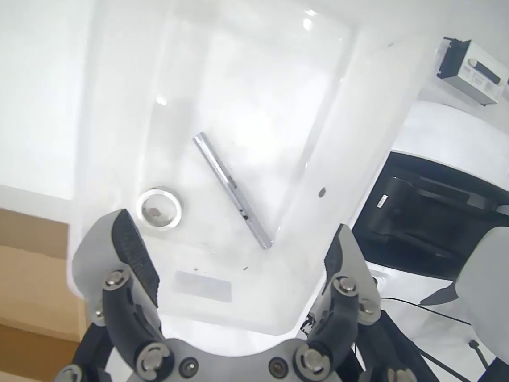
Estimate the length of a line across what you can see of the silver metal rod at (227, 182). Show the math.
Physical span ≈ 15.4 cm
Edge pixels: (198, 134), (268, 248)
Span in pixels = √((268 − 198)² + (248 − 134)²) = 134 px
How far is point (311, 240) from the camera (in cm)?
26.0
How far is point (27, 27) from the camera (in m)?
0.172
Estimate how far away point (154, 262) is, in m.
0.275
